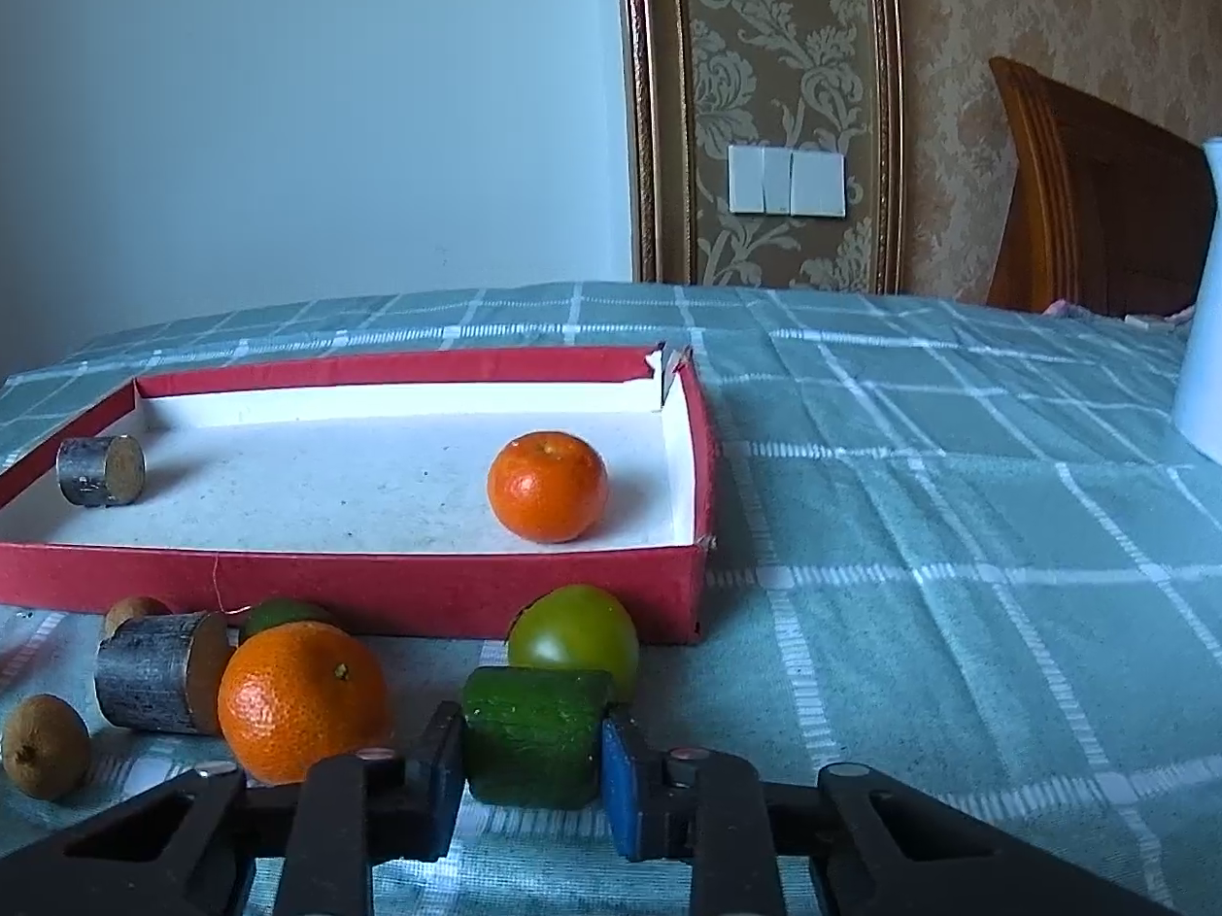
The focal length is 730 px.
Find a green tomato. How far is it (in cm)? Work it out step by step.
Pixel: (573, 628)
Endpoints: (520, 614), (638, 655)
Size in pixels = sqrt((638 - 520)^2 + (655 - 614)^2) = 125 px
Actual size: about 3.3 cm
Distance = focal length * actual size / size in pixels = 730 * 3.3 / 125 = 19.3 cm
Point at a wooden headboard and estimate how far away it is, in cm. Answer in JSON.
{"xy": [1112, 208], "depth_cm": 83.5}
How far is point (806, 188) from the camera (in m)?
0.825
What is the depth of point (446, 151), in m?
0.816
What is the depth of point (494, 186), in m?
0.848
